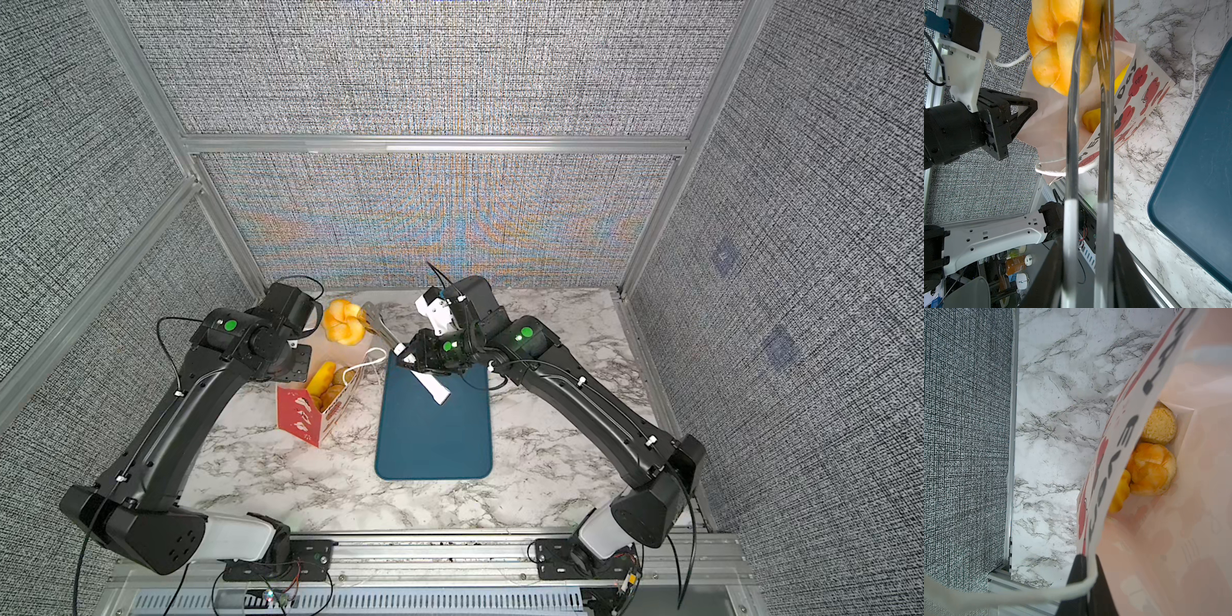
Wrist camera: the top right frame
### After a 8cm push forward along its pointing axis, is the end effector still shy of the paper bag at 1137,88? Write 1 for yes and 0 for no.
1

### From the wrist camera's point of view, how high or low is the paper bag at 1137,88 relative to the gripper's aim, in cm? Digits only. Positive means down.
-5.1

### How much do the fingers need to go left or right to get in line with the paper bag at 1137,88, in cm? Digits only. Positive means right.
7.0

